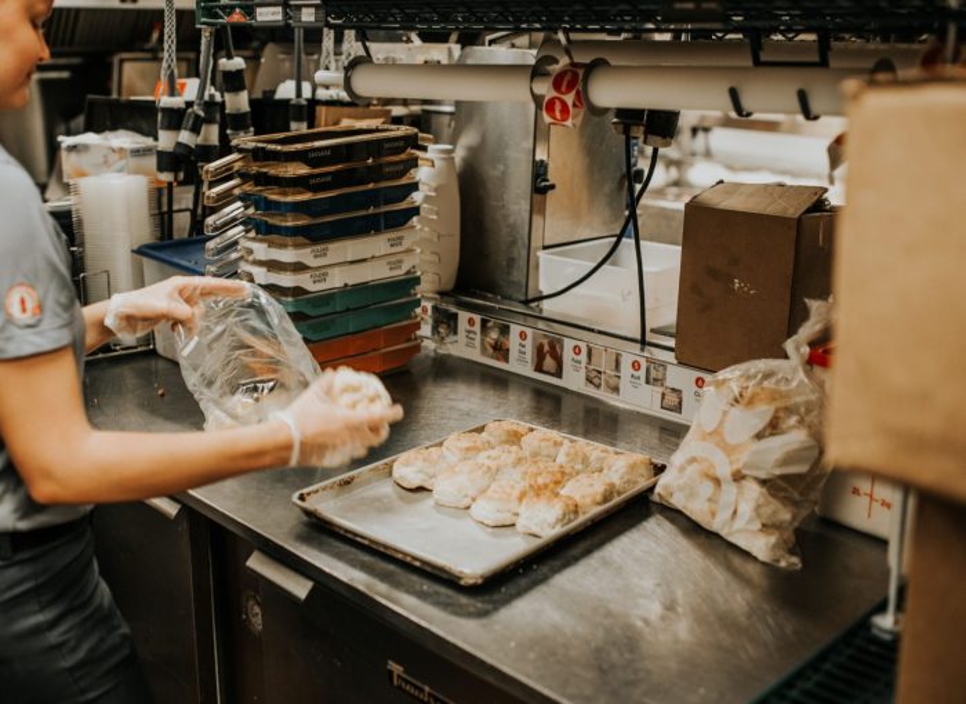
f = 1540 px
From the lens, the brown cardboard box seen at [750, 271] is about 2.51 meters away.
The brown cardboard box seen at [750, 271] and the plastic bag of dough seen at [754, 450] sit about 0.40 meters from each other.
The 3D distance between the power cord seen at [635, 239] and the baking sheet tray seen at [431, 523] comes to 0.73 meters.
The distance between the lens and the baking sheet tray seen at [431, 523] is 2.30 meters.
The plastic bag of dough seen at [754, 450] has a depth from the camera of 2.23 meters.
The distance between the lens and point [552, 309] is 3.04 meters.
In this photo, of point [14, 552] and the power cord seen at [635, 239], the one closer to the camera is point [14, 552].
